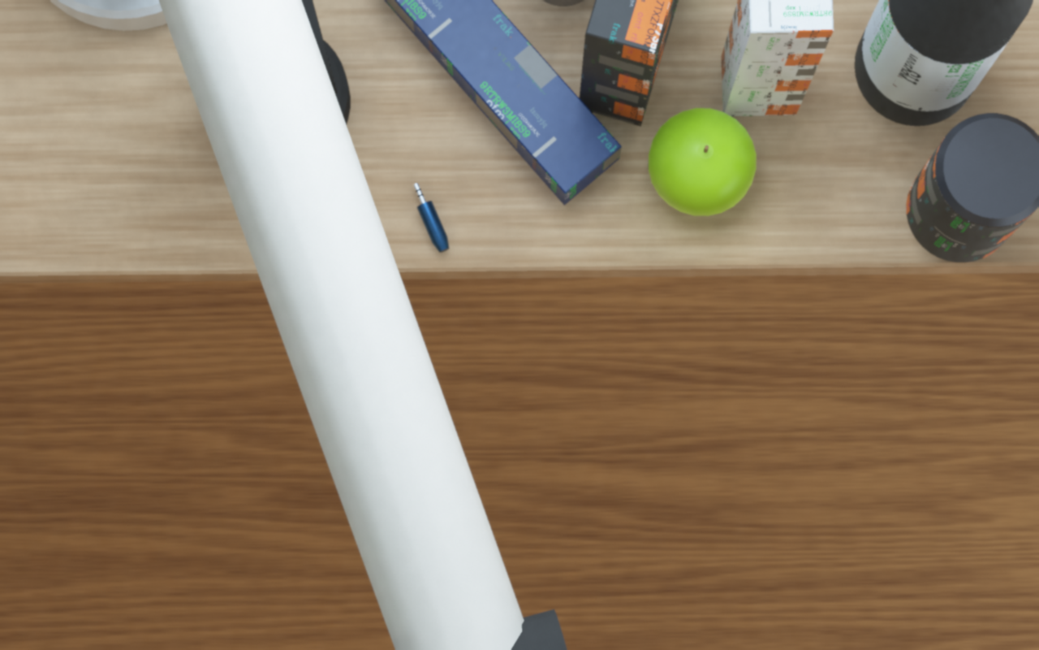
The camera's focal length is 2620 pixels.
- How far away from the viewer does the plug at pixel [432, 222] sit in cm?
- 159 cm
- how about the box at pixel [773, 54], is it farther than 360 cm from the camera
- Nope
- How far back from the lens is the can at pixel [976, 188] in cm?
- 148 cm
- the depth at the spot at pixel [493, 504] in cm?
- 247 cm
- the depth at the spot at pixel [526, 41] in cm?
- 158 cm
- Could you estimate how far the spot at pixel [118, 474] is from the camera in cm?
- 247 cm
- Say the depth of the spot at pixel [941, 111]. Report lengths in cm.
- 158 cm
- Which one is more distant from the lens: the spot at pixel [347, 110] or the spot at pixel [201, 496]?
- The spot at pixel [201, 496]
